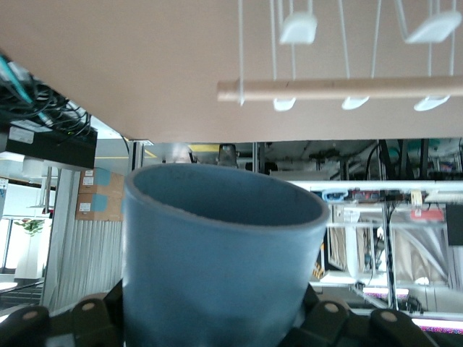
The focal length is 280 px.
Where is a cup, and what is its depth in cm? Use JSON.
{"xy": [218, 246], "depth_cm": 7.5}
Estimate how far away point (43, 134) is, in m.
0.693
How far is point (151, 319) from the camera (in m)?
0.087
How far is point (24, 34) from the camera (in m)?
0.410
